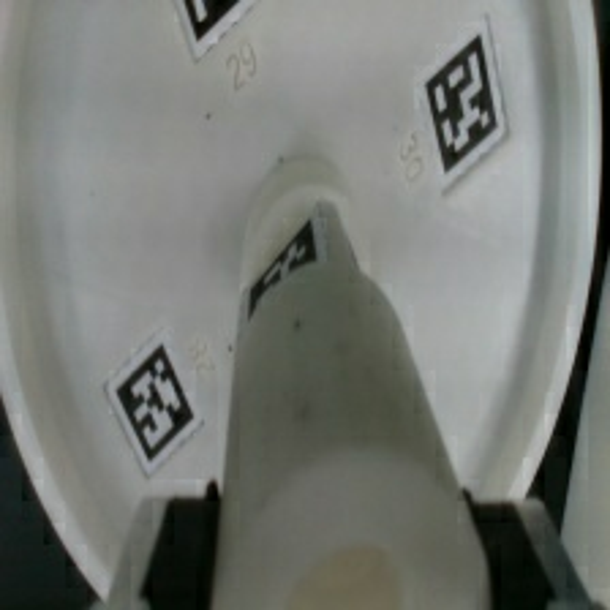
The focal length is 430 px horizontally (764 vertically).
In three-dimensional space, how far apart are the spot at 575,322 and the spot at 374,230? No need to be exact. 8 cm
In three-dimensional space, how far apart are the spot at 145,39 and the spot at 132,393? No need to be exact. 7 cm
In three-dimensional space, how far apart are the spot at 510,224 and the spot at 426,377? No need to be exact. 4 cm
